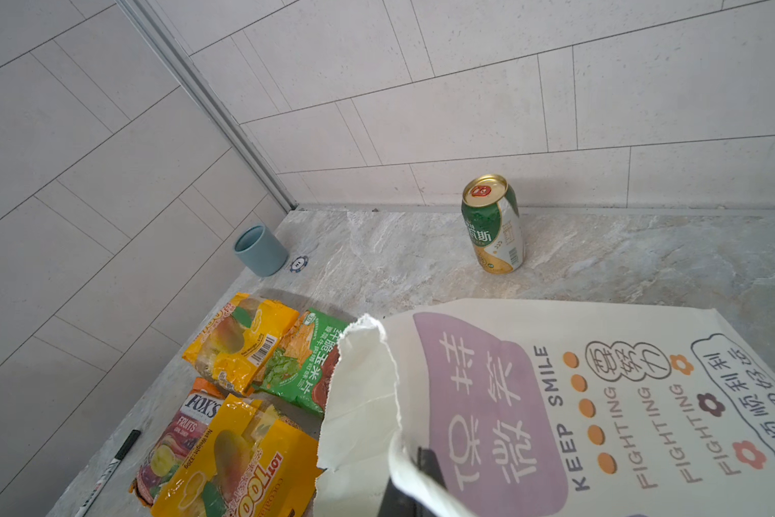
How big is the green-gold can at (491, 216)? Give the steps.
True size ~ 12.1 cm
Edges: (480, 177), (508, 272)
Apparent size = sqrt((508 - 480)**2 + (272 - 177)**2) = 99 px
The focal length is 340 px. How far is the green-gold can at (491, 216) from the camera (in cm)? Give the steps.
Depth = focal length * true size / apparent size = 340 * 12.1 / 99 = 41.6 cm
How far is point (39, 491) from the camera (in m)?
0.579
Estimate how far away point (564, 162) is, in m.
0.476
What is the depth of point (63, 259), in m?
0.570
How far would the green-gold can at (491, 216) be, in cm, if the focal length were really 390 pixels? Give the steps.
Depth = focal length * true size / apparent size = 390 * 12.1 / 99 = 47.7 cm
